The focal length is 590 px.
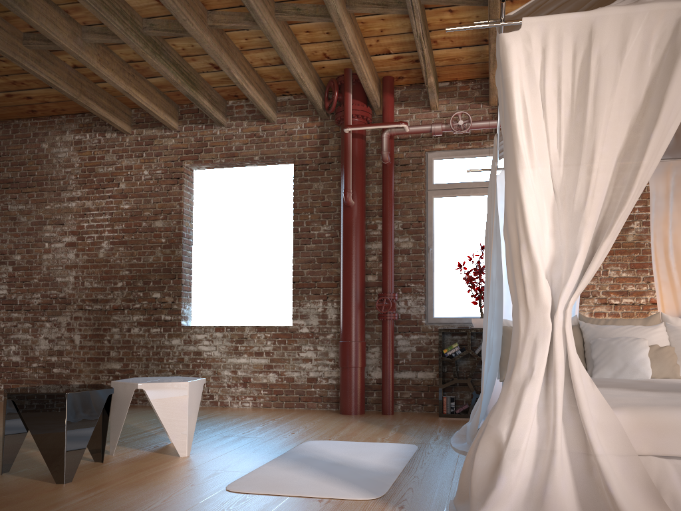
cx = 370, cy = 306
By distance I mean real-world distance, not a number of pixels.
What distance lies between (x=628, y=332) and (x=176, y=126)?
5179mm

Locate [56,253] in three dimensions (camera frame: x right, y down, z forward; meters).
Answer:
(-3.67, -0.61, 6.86)

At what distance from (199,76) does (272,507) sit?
4714mm

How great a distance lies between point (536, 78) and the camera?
7.81ft

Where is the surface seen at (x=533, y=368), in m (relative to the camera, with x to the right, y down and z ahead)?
(0.65, 0.24, 2.32)

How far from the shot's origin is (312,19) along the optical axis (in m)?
4.75

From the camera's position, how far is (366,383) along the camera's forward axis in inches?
238

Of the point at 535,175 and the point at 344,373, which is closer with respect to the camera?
the point at 535,175

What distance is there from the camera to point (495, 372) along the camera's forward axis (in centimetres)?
413

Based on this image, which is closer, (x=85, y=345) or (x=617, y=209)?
(x=617, y=209)

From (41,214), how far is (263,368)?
332 cm

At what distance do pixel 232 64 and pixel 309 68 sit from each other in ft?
2.42

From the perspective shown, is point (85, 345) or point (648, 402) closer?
point (648, 402)

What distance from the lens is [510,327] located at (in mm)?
4377

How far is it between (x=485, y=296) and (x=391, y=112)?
7.90ft

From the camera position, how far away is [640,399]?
269 centimetres

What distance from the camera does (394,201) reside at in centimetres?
607

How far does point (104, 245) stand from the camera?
674cm

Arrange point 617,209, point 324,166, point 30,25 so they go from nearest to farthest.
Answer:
point 617,209
point 30,25
point 324,166

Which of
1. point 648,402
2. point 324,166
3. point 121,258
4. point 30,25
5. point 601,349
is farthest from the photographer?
point 121,258

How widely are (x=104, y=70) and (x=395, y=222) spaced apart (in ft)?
10.1

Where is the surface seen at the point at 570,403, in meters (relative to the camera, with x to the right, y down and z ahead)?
(0.82, 0.39, 2.38)

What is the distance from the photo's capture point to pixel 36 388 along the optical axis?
11.2 ft
